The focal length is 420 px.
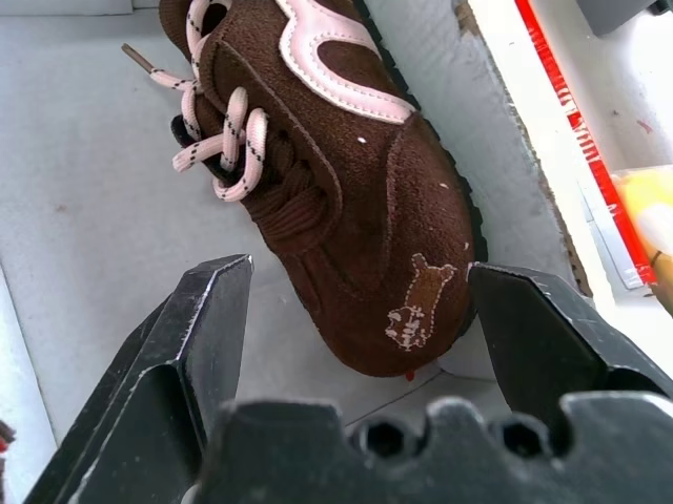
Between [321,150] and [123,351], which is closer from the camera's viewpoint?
[123,351]

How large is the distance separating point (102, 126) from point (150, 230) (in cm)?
4.8

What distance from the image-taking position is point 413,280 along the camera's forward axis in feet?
0.344

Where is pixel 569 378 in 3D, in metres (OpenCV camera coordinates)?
(0.039, 0.021, 0.067)

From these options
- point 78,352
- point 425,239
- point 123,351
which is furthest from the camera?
point 78,352

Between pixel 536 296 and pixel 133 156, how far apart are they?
15.7 cm

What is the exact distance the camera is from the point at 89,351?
144mm

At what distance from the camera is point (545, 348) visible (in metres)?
0.073

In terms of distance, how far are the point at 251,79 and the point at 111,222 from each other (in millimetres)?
89

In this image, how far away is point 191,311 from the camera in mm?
70

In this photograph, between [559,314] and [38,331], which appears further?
[38,331]

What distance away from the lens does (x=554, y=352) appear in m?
0.070

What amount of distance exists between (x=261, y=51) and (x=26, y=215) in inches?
4.30

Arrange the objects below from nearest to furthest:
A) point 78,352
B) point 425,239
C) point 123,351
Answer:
point 123,351
point 425,239
point 78,352

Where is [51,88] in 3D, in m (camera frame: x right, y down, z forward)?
(-0.111, -0.064, 0.162)

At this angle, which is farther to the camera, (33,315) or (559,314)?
(33,315)

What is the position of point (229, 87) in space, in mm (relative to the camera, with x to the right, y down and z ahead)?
(-27, -44, 111)

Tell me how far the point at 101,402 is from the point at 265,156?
0.075 metres

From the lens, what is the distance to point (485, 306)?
9.4 cm

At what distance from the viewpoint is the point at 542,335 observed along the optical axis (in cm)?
7.3

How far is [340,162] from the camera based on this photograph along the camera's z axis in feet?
0.345

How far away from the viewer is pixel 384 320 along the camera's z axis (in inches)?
4.36

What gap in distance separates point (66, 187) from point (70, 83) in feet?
0.146
